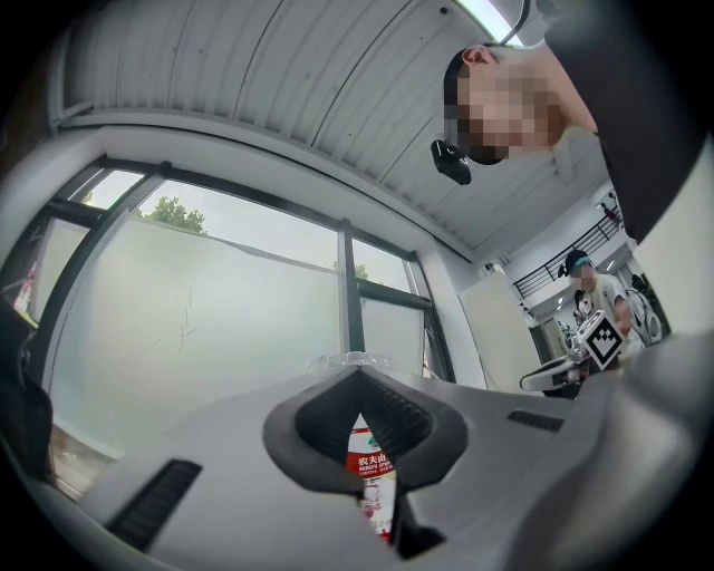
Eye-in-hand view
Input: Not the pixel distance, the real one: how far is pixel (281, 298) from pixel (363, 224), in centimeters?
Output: 103.8
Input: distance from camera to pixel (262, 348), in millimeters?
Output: 711
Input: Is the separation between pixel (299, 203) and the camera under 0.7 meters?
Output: Nope.
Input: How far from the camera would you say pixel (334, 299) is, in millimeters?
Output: 1088
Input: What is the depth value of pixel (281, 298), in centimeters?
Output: 89.2
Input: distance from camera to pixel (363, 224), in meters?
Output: 1.550
